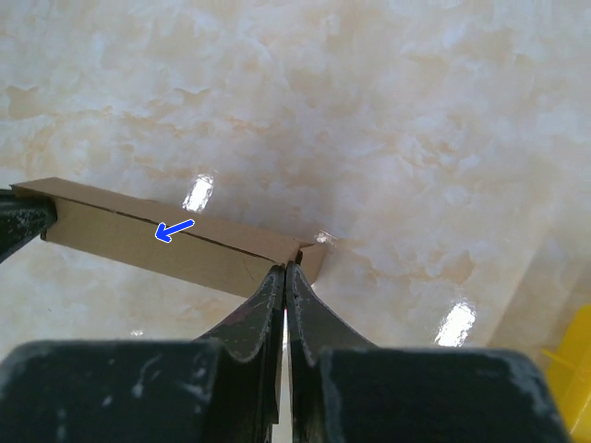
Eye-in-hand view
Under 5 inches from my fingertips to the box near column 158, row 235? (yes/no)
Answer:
Yes
